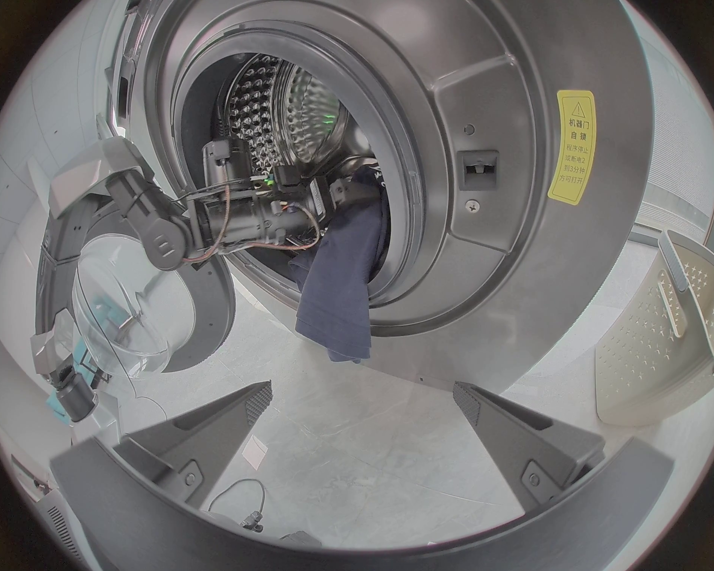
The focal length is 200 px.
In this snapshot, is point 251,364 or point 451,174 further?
point 251,364

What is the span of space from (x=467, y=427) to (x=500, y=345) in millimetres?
304

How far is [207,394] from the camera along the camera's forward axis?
621 millimetres

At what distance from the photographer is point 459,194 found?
0.10 metres

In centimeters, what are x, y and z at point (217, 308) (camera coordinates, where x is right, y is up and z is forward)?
(-28.1, -4.7, 34.3)

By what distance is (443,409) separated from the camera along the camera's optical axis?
1.229ft

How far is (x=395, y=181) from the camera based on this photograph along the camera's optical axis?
108mm

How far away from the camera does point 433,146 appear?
83 mm

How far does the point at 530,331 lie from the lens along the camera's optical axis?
13.6 cm

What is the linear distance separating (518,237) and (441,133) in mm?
72

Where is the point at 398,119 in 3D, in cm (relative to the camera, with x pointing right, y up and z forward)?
(2.1, 8.4, 7.9)

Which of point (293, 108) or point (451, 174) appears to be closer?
point (451, 174)

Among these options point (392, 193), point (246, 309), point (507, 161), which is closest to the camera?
point (507, 161)

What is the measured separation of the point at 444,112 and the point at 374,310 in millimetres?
211

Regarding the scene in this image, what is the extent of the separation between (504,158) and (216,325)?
496 mm

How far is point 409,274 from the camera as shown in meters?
0.17

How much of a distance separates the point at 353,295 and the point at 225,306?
0.980 ft

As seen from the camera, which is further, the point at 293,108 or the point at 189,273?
the point at 293,108

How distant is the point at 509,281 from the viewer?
114 millimetres

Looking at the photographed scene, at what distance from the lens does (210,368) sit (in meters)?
0.71

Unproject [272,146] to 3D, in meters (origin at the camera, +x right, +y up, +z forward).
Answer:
(-0.211, 0.344, 0.397)

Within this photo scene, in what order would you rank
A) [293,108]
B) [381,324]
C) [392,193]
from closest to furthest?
[392,193], [381,324], [293,108]

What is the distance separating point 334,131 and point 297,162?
167mm
